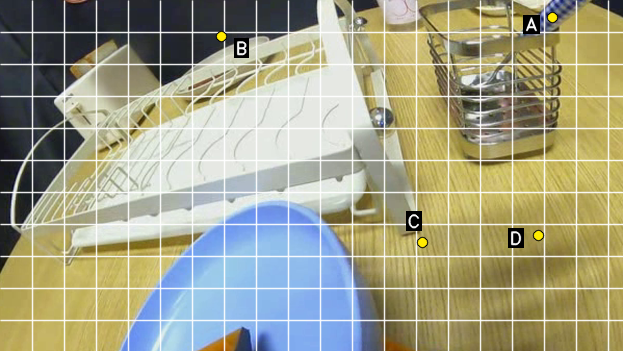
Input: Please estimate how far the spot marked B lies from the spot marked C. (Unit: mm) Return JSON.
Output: {"result_mm": 740}
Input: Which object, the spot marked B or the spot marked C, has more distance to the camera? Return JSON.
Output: {"result": "spot marked B"}
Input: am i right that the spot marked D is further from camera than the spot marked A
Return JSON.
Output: {"result": true}
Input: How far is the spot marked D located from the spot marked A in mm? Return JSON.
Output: {"result_mm": 131}
